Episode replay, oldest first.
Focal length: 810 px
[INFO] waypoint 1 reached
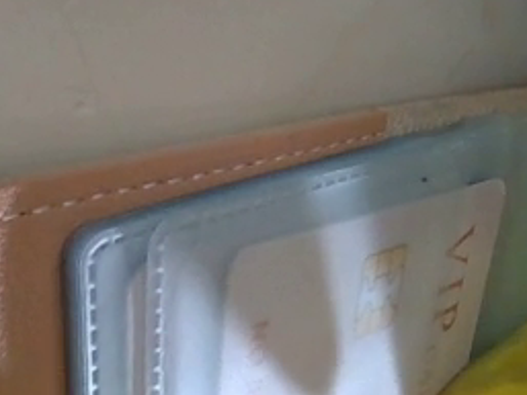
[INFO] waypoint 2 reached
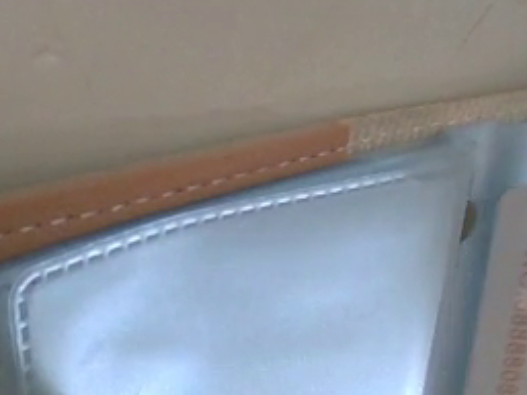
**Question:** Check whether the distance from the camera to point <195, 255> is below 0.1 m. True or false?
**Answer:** True.

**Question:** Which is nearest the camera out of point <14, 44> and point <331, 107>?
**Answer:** Point <14, 44>.

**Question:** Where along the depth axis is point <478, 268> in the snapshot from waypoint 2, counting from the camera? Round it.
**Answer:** 0.11 m.

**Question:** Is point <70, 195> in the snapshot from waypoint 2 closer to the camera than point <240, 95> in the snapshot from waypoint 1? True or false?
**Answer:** True.

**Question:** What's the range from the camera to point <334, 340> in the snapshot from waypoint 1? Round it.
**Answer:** 0.10 m.

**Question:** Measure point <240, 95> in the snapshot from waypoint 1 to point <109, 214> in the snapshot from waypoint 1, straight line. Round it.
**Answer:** 0.02 m.

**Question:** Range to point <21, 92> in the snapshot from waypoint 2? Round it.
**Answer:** 0.07 m.

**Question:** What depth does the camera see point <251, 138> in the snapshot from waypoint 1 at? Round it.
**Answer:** 0.09 m.

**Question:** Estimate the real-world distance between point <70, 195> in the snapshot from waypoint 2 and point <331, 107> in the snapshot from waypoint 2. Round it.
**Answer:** 0.04 m.

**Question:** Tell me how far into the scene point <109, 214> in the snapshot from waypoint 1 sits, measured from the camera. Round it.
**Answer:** 0.08 m.

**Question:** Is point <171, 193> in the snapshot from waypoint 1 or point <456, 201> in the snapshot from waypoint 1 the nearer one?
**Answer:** Point <171, 193> in the snapshot from waypoint 1.

